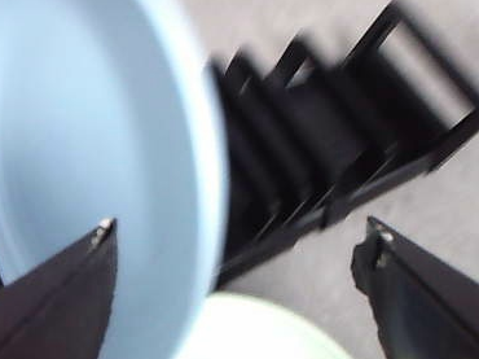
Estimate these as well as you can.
**left shift needed to align gripper with the blue plate @ <65, 134>? Write 1 for yes and 0 for no.**
1

**Compute the distance along the gripper's forward axis from the finger tips to the rack @ <361, 121>. No need to be exact. Spell it out.**
Twenty-four centimetres

**How much further along its pointing direction must the tool tip go to reach the level of the blue plate @ <65, 134>? No need to be exact. Spell it out.**
Fifteen centimetres

**Whether the rack @ <361, 121> is to the gripper's right. Write 1 for yes and 0 for no.**
1

